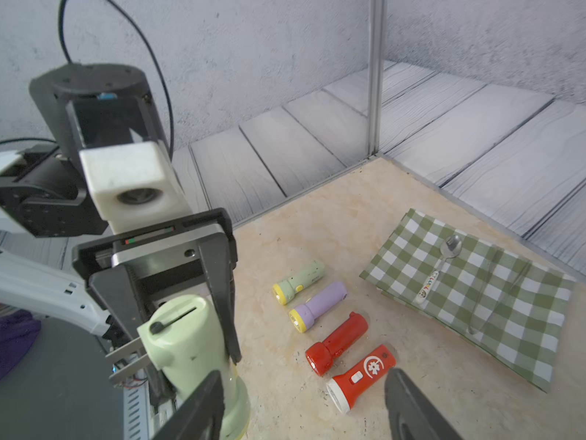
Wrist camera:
Operator: How far off is the spot at x=227, y=123 from whoever took this picture? No need to be exact. Spell it out.
Robot: Six hundred twenty-eight millimetres
Operator: Depth check: which is nearer the camera, the spot at x=414, y=112 or the spot at x=475, y=220?
Robot: The spot at x=475, y=220
Operator: Please give distance of the spot at x=227, y=123 from the spot at x=475, y=220. No need to be exact. Spell it out.
Robot: Six hundred thirty-four millimetres
Operator: How much distance separates the camera from the spot at x=154, y=172? No need to be exact. Spell it out.
Robot: One hundred fourteen millimetres
